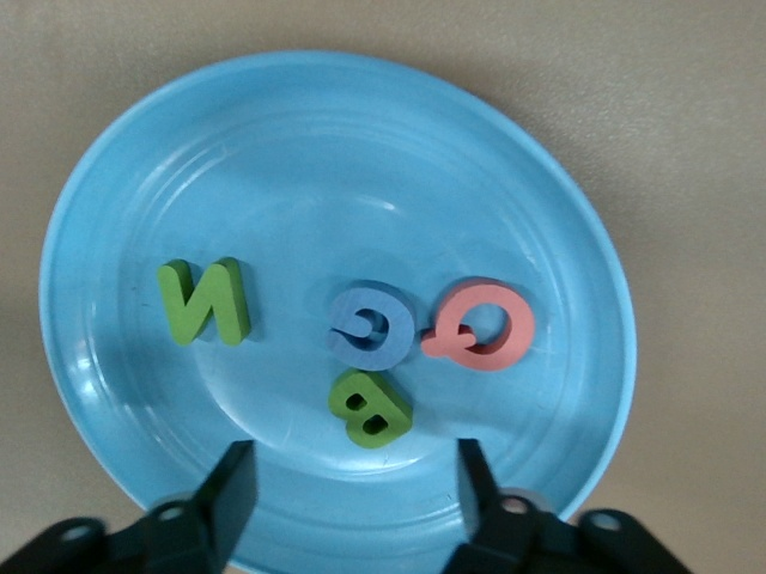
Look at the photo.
Relative to the claw's center line in the wrist camera, how far up or down is the small green letter at pixel (219, 295)? Answer: 5.7 cm up
how much do we shift the wrist sideways to center the fingers on the blue plate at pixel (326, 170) Answer: 0.8 cm left
How far does the hand have to reach forward to get level with the small green letter at pixel (219, 295)? Answer: 0.6 cm
Does the small green letter at pixel (219, 295) lie left or right of the jaws? Answer: left
How far into the scene is the blue plate, counting from the camera? Answer: 14.6 cm
